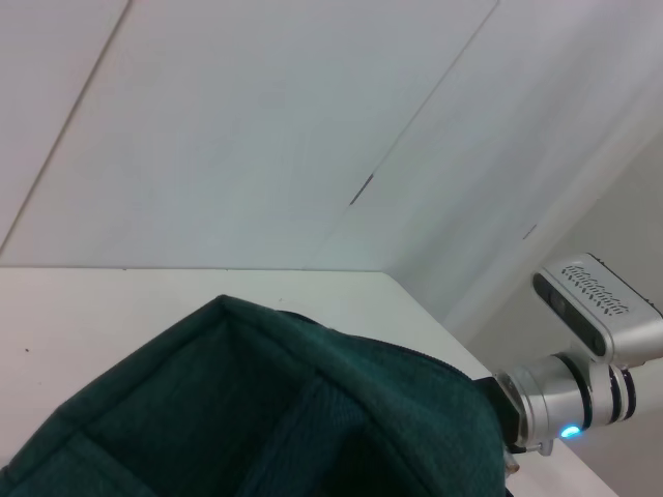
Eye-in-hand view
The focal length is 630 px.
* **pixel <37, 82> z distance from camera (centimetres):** 36.2
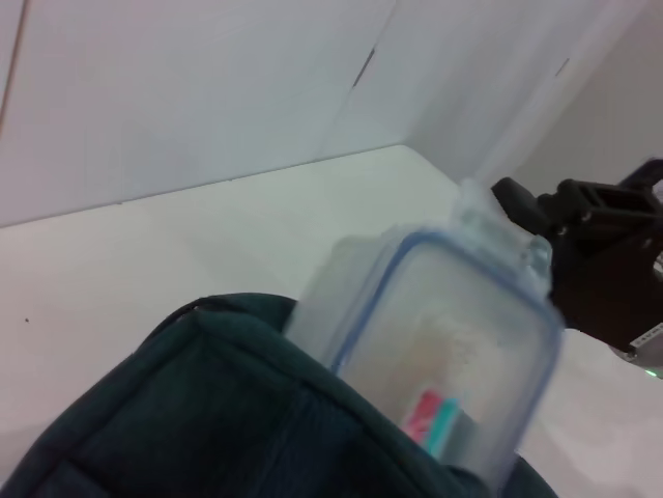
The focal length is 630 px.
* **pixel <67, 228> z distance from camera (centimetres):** 45.9
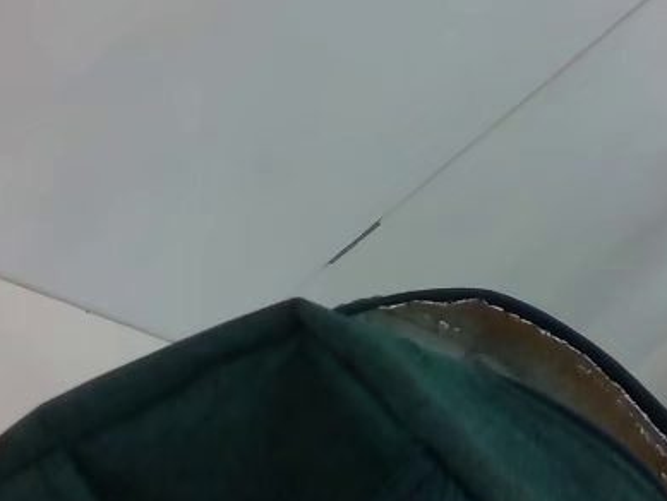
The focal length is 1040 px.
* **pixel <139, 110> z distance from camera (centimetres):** 46.7
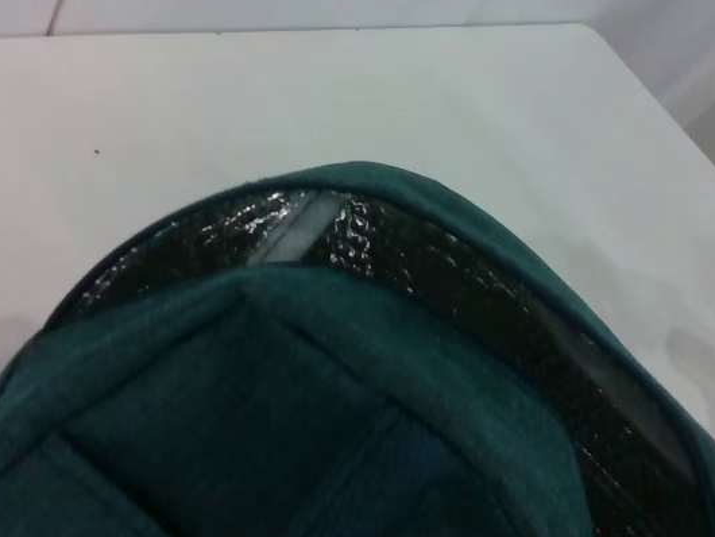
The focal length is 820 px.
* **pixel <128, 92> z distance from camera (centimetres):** 43.8
